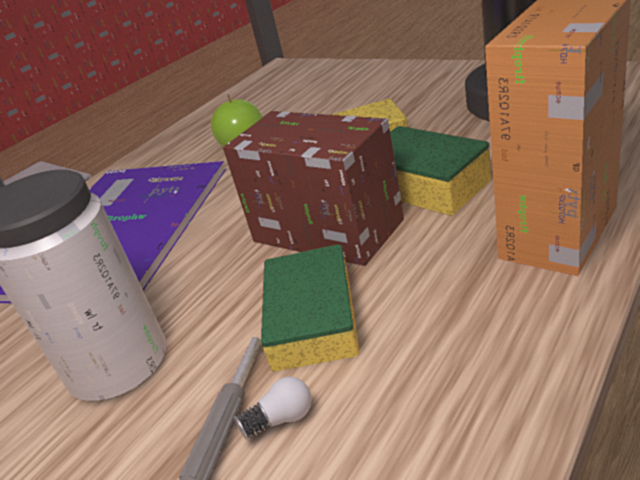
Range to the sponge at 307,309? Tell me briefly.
Around 425 millimeters.

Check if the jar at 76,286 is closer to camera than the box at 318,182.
yes

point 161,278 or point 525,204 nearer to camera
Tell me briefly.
point 525,204

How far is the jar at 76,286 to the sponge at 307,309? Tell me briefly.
About 149 millimeters, straight-line.

